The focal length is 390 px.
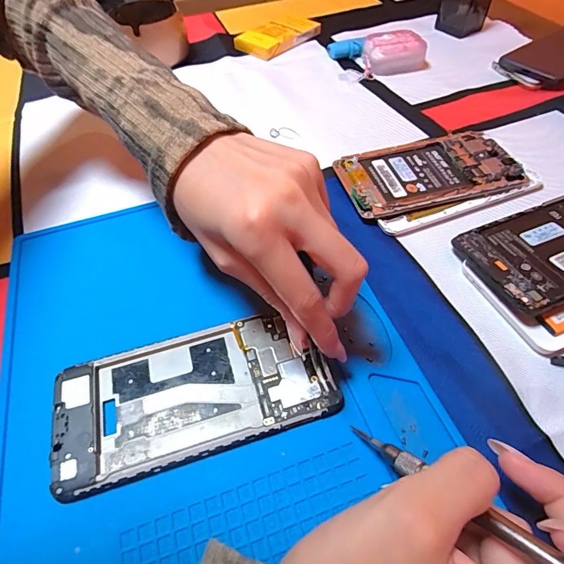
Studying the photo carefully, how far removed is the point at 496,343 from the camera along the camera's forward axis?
22.9 centimetres

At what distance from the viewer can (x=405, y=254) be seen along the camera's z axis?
274mm

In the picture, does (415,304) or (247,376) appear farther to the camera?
(415,304)

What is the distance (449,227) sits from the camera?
292mm

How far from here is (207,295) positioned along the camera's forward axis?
25.9 cm

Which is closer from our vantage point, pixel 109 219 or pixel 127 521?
pixel 127 521

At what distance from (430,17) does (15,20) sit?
1.640ft

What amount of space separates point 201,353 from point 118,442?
0.062m

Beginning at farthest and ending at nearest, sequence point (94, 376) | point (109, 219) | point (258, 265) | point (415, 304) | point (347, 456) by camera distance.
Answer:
point (109, 219) > point (415, 304) > point (94, 376) > point (347, 456) > point (258, 265)

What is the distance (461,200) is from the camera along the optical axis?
0.975ft

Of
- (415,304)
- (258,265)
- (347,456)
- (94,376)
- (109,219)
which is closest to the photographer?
(258,265)

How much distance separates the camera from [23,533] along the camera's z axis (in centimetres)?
17.9

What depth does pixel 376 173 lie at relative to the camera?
12.38 inches

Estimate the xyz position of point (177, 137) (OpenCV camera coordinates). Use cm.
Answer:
(-5.2, -7.2, 19.3)

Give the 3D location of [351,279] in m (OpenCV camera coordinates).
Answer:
(0.031, -0.001, 0.174)

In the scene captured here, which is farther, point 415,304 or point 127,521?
point 415,304

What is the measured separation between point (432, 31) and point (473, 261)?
0.408 metres

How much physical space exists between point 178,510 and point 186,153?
0.563ft

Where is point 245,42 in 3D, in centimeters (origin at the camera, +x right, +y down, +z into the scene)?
(-4.5, -29.6, 47.9)

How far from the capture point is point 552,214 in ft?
0.918

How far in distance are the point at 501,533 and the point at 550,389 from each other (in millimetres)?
107

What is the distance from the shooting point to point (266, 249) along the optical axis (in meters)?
0.164

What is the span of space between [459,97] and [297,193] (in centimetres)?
33.9
